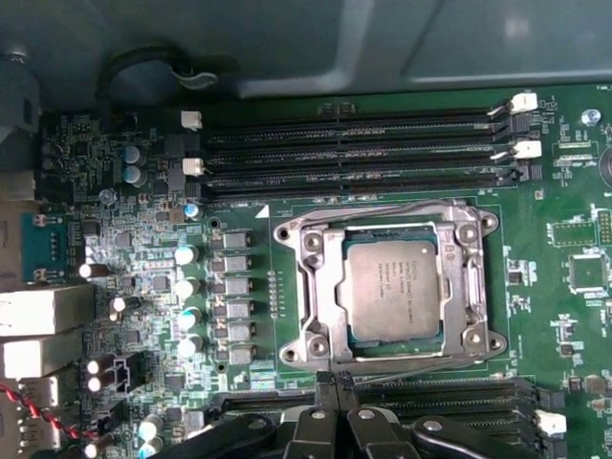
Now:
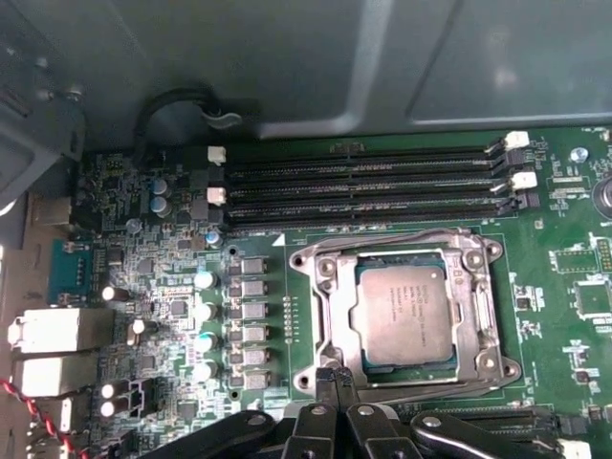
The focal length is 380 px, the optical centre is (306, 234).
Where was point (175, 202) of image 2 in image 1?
[150, 170]
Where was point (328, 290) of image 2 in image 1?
[314, 264]
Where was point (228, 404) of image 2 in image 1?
[214, 377]
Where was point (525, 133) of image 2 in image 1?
[533, 95]
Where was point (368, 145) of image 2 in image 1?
[360, 106]
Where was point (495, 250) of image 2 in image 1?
[491, 222]
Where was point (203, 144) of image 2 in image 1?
[177, 105]
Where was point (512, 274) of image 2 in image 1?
[506, 248]
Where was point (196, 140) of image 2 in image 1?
[169, 99]
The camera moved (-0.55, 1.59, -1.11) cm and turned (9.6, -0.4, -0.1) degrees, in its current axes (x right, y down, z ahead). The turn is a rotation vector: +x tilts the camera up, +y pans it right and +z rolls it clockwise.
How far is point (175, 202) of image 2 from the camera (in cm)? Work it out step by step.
Same point in image 1: (150, 170)
Lens distortion: small
Corrected for the turn = (150, 170) rotated by (-9.6, 0.4, 0.1) degrees = (155, 234)
Disparity in y = 234 - 202 = 32 px
Pixels from centre = 234 - 234 = 0 px
Depth = (focal length · move down - pixels from centre · move ahead) / disparity = (380 · 1.59 - 0 · (-1.11)) / 32 = (604.2 - 0) / 32 = 604.2 / 32 = 18.9 cm
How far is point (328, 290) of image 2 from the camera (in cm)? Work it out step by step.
Same point in image 1: (314, 264)
Lens distortion: small
Corrected for the turn = (314, 264) rotated by (-9.6, 0.4, 0.1) degrees = (317, 330)
Disparity in y = 330 - 290 = 40 px
Pixels from centre = 330 - 234 = 96 px
Depth = (focal length · move down - pixels from centre · move ahead) / disparity = (380 · 1.59 - 96 · (-1.11)) / 40 = (604.2 - (-106.56)) / 40 = 710.76 / 40 = 17.8 cm
